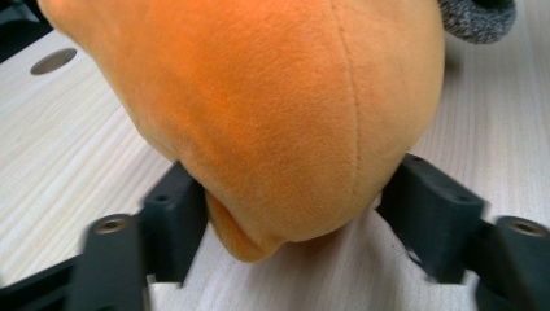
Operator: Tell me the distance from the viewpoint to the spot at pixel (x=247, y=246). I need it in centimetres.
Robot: 8.3
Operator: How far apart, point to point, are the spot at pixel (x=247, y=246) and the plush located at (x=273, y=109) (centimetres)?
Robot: 4.4
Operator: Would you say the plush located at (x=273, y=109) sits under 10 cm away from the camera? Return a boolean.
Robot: true
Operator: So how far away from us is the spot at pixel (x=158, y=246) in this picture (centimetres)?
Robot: 6.8
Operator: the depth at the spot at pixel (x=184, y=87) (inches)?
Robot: 2.6
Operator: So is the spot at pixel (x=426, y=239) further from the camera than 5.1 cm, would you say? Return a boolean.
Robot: true
